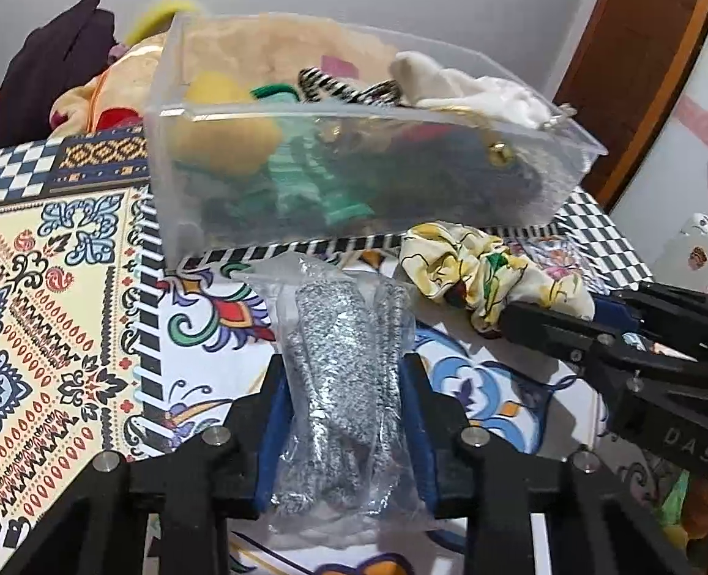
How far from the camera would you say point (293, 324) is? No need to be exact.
About 12 cm

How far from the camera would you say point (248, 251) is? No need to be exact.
About 17 cm

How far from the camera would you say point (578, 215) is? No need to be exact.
About 28 cm

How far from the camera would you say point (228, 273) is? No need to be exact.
About 16 cm

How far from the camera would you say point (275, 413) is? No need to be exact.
About 9 cm

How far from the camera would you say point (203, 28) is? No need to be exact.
About 19 cm

